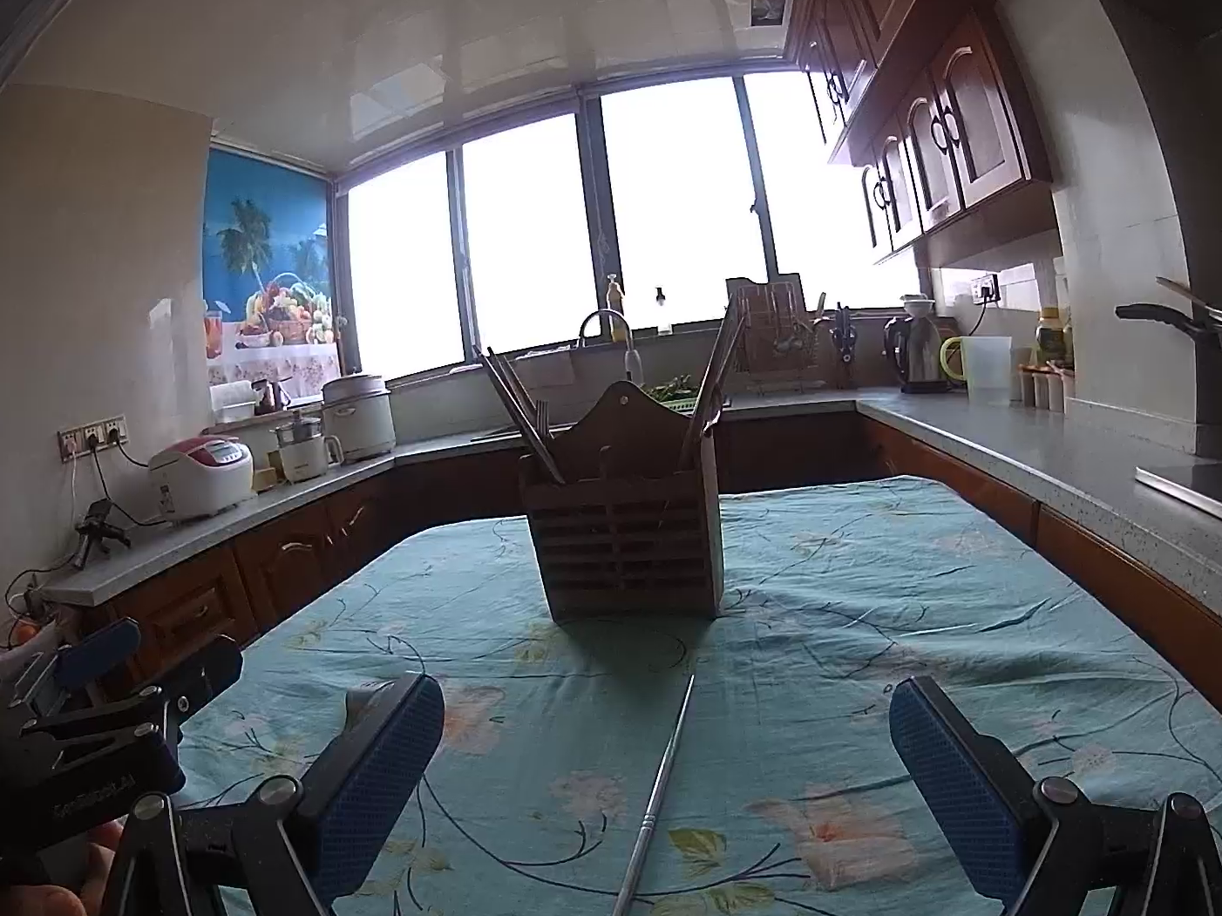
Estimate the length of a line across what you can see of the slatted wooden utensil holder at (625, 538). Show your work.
Actual size ≈ 17.8 cm
Opposite edges: (611, 384), (628, 613)
Apparent size = √((628 - 611)² + (613 - 384)²) = 230 px
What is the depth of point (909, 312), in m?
1.693
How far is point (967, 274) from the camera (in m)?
1.423
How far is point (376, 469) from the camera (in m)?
1.376
